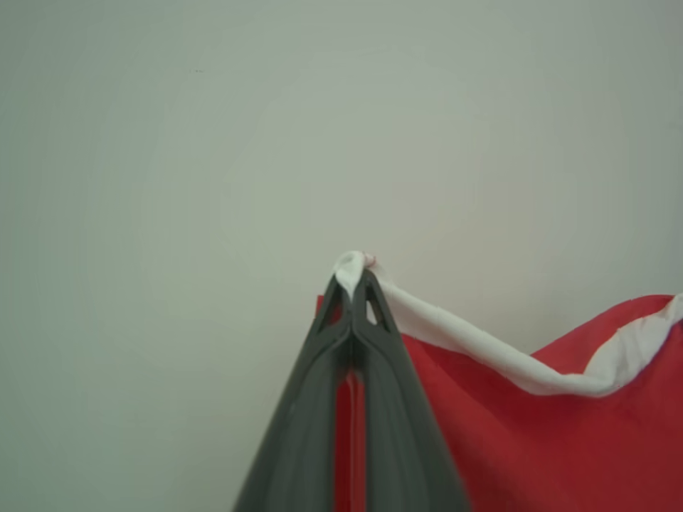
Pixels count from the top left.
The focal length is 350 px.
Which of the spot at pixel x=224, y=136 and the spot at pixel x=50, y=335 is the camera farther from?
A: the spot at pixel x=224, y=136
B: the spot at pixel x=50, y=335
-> A
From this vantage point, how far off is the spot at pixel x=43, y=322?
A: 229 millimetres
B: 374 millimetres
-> A
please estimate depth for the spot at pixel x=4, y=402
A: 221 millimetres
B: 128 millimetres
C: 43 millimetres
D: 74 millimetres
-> A
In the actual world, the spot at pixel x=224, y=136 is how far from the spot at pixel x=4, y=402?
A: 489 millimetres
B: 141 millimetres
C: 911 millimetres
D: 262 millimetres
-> D
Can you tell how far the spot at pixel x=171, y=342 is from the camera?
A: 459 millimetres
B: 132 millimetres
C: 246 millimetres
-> C
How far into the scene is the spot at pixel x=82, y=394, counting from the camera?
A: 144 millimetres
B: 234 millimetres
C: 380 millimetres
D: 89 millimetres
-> B
